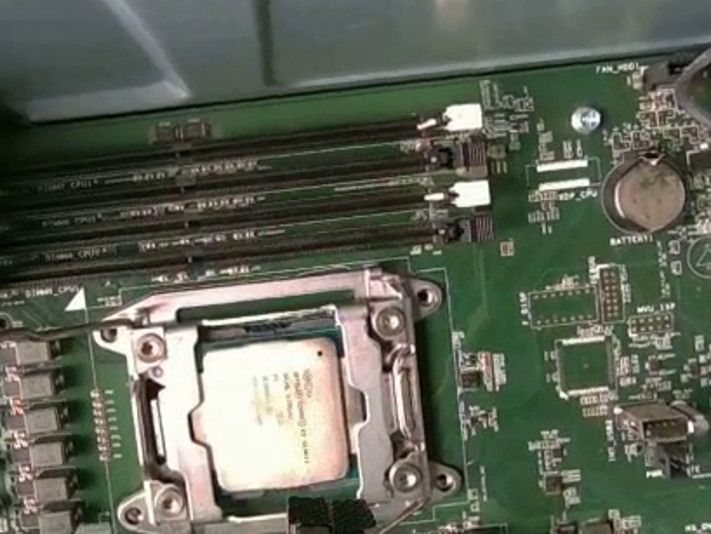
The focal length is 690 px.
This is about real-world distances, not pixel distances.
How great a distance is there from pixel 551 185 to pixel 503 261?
0.087ft

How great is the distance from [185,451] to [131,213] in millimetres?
71

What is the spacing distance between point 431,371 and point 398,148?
67mm

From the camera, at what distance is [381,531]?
0.690 feet

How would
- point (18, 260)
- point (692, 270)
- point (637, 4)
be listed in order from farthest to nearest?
point (692, 270) → point (18, 260) → point (637, 4)

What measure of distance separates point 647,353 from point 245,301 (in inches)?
4.76

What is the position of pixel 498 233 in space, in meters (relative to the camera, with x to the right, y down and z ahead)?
(0.041, -0.010, 0.208)

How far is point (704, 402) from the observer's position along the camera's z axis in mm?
220

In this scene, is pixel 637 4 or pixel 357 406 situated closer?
pixel 637 4

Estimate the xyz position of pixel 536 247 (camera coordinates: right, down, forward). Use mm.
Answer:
(53, -6, 210)

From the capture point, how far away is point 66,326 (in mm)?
196

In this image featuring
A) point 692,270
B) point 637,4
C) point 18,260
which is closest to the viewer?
point 637,4

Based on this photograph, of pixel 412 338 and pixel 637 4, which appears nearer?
pixel 637 4

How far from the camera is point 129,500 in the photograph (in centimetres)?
20.3

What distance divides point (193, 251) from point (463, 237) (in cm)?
7.7

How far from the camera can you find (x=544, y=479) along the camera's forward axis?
216 millimetres

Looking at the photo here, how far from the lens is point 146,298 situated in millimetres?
198

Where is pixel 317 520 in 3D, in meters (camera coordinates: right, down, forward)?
(-0.008, 0.050, 0.138)

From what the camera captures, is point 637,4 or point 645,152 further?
point 645,152

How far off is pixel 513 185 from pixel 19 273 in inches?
5.83

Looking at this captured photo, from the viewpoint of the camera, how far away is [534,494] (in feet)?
0.710

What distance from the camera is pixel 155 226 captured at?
7.72 inches

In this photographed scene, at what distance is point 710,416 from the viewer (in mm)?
220
